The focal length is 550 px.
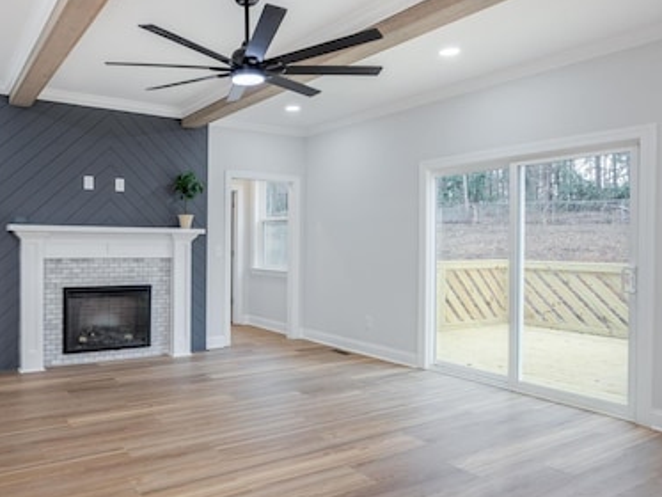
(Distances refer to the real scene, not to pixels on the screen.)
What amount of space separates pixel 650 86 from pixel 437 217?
6.65 ft

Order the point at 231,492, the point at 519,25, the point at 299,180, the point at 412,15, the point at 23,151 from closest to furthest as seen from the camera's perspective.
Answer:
the point at 231,492, the point at 412,15, the point at 519,25, the point at 23,151, the point at 299,180

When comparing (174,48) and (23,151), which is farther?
(23,151)

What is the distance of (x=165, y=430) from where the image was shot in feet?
11.4

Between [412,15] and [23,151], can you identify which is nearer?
[412,15]

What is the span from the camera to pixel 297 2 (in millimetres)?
3272

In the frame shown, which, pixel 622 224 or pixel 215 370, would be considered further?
pixel 215 370

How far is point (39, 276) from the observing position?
485 cm

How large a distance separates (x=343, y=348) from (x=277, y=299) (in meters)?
1.52

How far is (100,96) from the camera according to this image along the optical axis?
16.9 ft

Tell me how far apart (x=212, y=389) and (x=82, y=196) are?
7.88 ft

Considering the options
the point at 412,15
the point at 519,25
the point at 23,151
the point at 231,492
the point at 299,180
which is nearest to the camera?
the point at 231,492

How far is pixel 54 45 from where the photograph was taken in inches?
130

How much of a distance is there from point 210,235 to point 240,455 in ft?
11.2

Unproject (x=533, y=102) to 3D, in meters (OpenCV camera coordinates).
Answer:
(1.59, -1.19, 4.74)

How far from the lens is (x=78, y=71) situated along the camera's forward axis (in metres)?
4.40

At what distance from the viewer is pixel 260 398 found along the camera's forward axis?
14.2ft

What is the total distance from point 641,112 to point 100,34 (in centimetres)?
378

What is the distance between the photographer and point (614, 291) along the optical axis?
4406mm

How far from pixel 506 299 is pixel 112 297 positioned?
148 inches

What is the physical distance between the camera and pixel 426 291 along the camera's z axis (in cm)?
555

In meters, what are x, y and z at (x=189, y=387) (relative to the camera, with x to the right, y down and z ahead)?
(-1.20, 1.17, 4.51)

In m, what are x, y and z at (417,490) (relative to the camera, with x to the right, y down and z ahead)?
(0.41, 1.20, 2.89)
